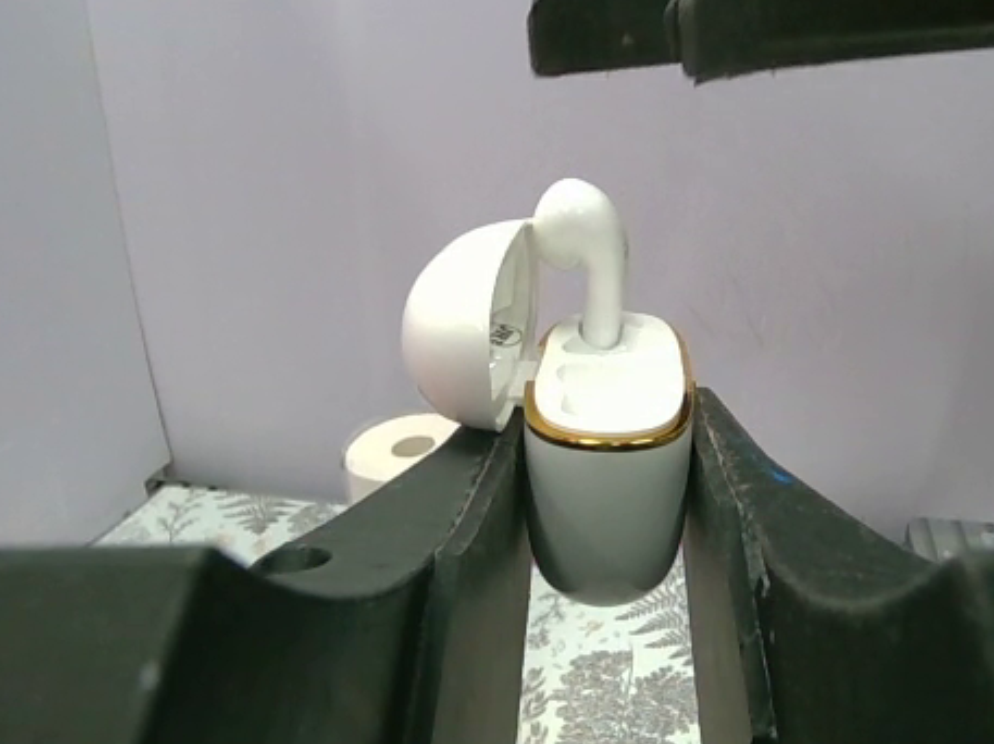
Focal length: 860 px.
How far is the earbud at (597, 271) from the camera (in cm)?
12.8
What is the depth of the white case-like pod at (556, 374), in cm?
11.5
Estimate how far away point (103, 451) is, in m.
0.800
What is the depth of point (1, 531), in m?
0.657
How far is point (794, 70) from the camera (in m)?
0.659
